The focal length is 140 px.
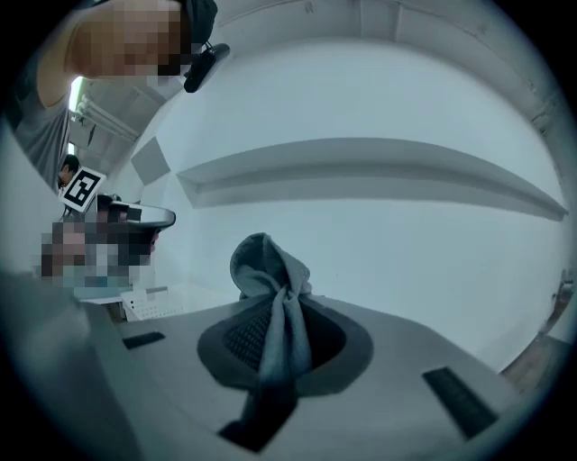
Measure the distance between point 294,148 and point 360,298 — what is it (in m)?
0.56

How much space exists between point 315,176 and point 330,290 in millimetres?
432

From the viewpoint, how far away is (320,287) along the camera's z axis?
0.46 meters

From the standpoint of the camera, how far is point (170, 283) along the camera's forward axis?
0.51 meters

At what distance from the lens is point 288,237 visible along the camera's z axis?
0.51 meters

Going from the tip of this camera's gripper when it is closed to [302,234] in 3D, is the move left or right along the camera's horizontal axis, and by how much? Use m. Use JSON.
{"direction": "right", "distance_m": 0.054}

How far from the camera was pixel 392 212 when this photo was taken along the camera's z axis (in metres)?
0.43

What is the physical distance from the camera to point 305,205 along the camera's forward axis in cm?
51.3

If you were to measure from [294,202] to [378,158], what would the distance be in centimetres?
36.1

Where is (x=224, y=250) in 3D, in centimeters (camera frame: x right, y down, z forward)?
(-29.4, 9.5, 57.5)

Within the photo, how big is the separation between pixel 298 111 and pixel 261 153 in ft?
0.69

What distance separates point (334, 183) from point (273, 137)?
279mm

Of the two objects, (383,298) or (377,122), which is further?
(383,298)

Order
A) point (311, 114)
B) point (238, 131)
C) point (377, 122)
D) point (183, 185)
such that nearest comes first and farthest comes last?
point (377, 122) → point (311, 114) → point (238, 131) → point (183, 185)

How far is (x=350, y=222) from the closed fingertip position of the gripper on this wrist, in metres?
0.43

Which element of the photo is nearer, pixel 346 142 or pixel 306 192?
pixel 346 142

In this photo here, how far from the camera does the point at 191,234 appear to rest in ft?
2.11

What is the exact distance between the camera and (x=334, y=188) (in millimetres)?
495

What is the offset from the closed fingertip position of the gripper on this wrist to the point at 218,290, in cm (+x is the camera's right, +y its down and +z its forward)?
(-31.8, 22.6, 44.8)

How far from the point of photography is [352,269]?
1.439 ft

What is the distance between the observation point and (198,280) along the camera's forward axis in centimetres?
59.0

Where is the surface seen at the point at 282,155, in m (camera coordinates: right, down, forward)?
(-0.025, -0.269, 0.458)

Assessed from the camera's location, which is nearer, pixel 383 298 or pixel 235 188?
pixel 383 298

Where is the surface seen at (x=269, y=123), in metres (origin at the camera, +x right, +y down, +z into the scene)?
(-0.076, -0.391, 0.426)

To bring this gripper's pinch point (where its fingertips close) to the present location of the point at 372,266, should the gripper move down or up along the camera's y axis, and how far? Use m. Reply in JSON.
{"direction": "down", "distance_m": 0.073}

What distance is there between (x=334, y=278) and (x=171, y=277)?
0.73 metres

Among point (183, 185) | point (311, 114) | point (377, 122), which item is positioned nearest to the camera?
point (377, 122)
